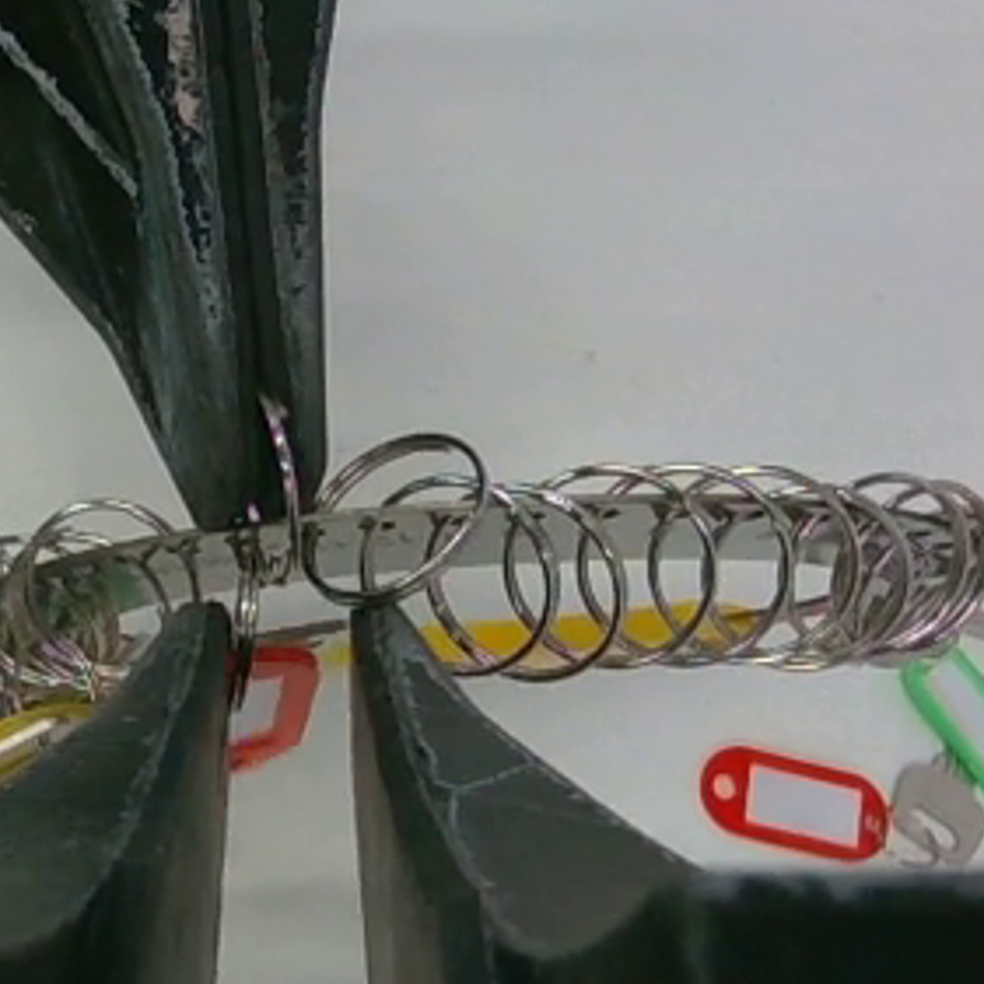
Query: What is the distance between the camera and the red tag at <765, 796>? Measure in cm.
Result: around 33.4 centimeters
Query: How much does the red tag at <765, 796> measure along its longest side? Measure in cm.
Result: around 4.9 centimeters
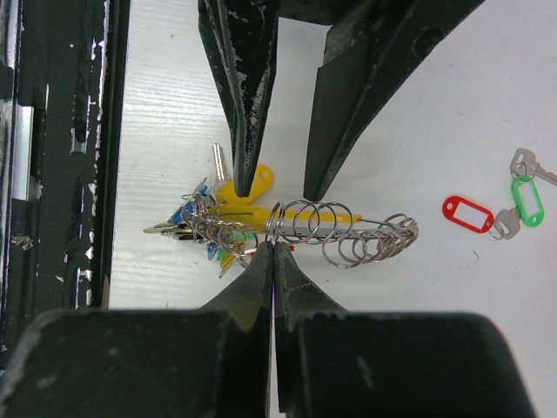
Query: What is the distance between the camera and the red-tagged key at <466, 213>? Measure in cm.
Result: around 29.2 centimeters
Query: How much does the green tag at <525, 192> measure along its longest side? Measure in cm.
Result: around 4.7 centimeters
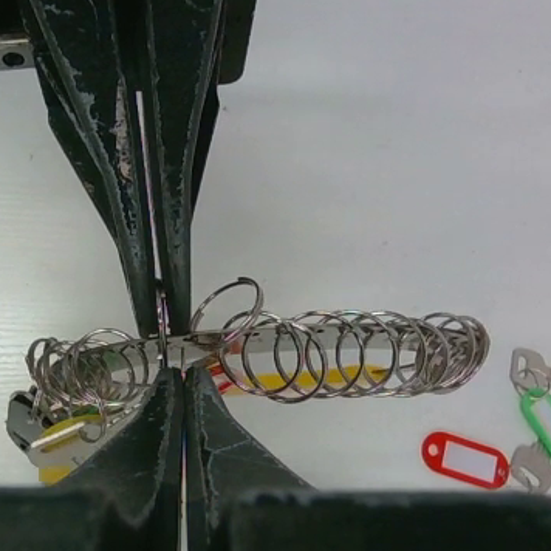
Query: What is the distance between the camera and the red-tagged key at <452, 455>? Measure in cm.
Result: around 31.8 centimeters
